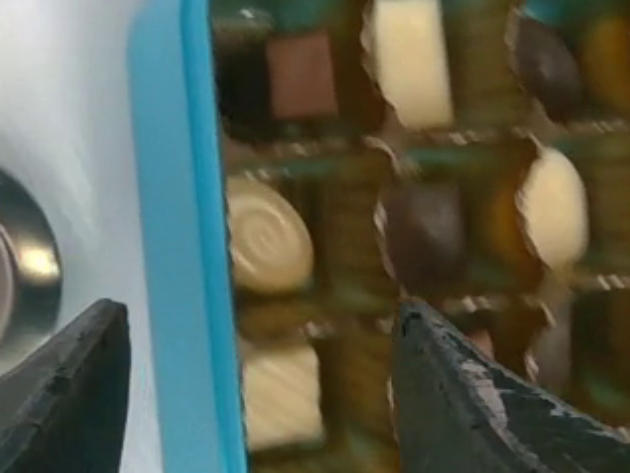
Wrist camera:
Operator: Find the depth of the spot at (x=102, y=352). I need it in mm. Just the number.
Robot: 119
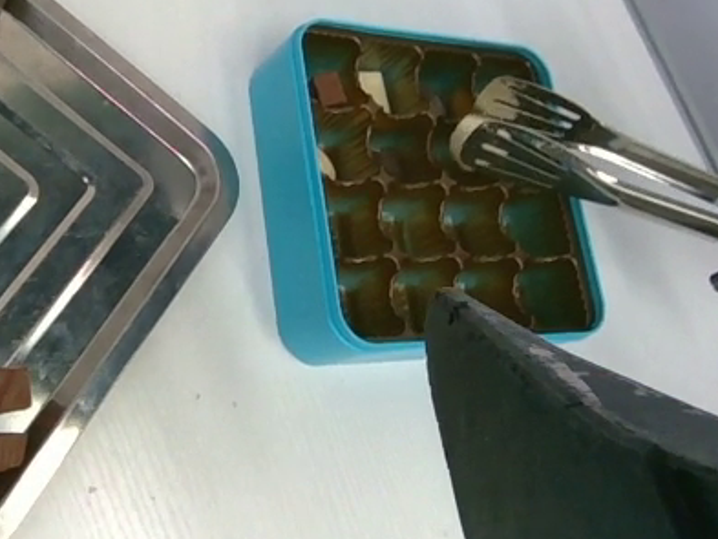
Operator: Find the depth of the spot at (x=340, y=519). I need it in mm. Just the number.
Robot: 430
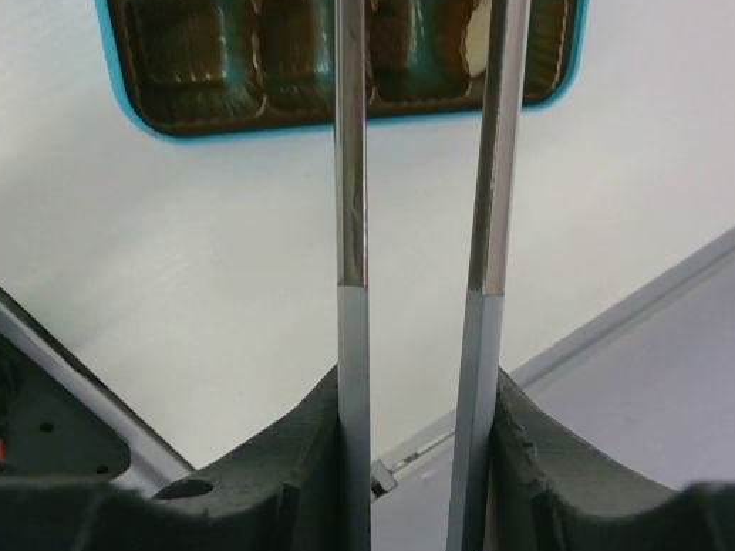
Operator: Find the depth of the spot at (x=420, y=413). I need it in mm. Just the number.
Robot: 412
